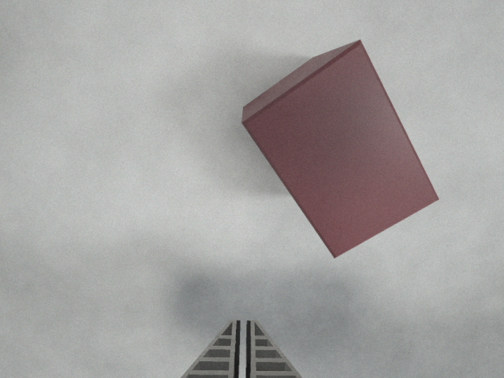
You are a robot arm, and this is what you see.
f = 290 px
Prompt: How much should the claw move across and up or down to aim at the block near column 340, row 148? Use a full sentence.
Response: Aiming the tool tip at the block near column 340, row 148 without moving forward requires 3.6 centimeters right and 10.3 centimeters up.

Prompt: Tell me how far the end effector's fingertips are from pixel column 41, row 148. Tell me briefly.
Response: Pixel column 41, row 148 lies roughly 15.8 centimeters from the fingertips.

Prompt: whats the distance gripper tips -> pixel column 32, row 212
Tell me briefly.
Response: Distance from the fingertips to pixel column 32, row 212: 15.3 centimeters.

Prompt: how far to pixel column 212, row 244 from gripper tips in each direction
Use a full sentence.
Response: Relative to the jaws and in their own frame, pixel column 212, row 244 is 2.2 centimeters left, 2.3 centimeters up and 5.2 centimeters forward.

